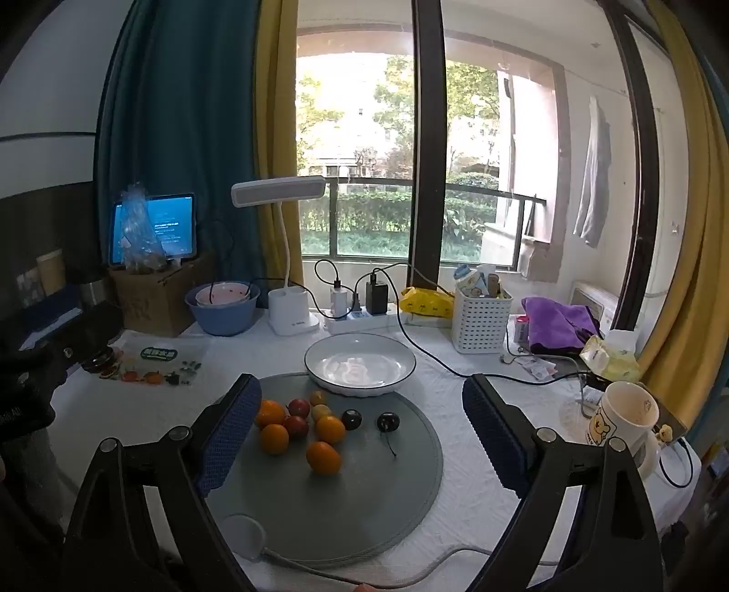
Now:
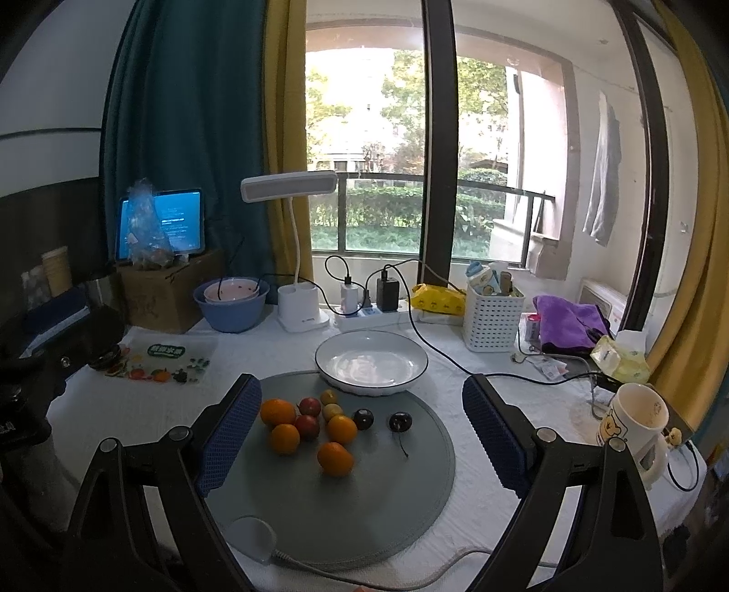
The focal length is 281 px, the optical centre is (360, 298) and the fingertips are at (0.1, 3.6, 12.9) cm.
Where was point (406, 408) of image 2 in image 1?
[394, 408]
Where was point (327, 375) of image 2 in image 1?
[317, 376]
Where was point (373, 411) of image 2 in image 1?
[361, 411]
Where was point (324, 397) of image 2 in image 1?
[313, 398]
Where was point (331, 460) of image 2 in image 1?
[319, 459]
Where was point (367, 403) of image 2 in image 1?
[356, 404]
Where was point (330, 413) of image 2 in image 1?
[318, 414]
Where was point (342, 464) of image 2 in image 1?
[330, 464]
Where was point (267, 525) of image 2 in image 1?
[257, 523]
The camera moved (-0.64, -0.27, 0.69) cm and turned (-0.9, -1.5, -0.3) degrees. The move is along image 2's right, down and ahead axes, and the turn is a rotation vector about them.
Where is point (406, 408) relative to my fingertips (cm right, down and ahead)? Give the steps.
Match in image 1: (394, 408)
Lens distortion: small
Corrected for the turn = (394, 408) rotated by (0.9, 1.5, 0.3) degrees = (401, 404)
Parallax in x = 401 − 406 = -5 px, too small to triangulate
Depth by eye ≈ 36.2 cm
Right of the camera ≈ 6.4 cm
Down from the camera ≈ 15.1 cm
From the fingertips = (right, down, depth) − fingertips = (6.4, 15.1, 36.2) − (0.1, 3.6, 12.9) = (6.3, 11.5, 23.3) cm
Is that point where the fingertips would close? no
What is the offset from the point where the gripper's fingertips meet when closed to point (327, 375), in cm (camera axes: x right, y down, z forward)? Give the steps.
Match in image 1: (317, 376)
Lens distortion: small
Corrected for the turn = (317, 376) rotated by (0.9, 1.5, 0.3) degrees = (324, 371)
Parallax in y = 371 − 375 = -4 px, too small to triangulate
Depth by eye ≈ 37.9 cm
Right of the camera ≈ -4.5 cm
Down from the camera ≈ 10.7 cm
From the fingertips = (right, down, depth) − fingertips = (-4.5, 10.7, 37.9) − (0.1, 3.6, 12.9) = (-4.6, 7.1, 25.0) cm
Is that point where the fingertips would close? no
